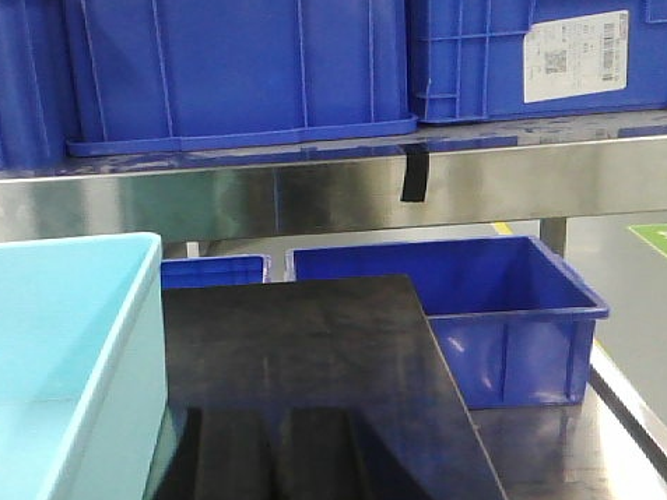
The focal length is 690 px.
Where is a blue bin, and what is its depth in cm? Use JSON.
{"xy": [263, 49], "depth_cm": 68.3}
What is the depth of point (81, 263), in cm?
39.3
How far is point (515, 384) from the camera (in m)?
1.11
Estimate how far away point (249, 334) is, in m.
0.50
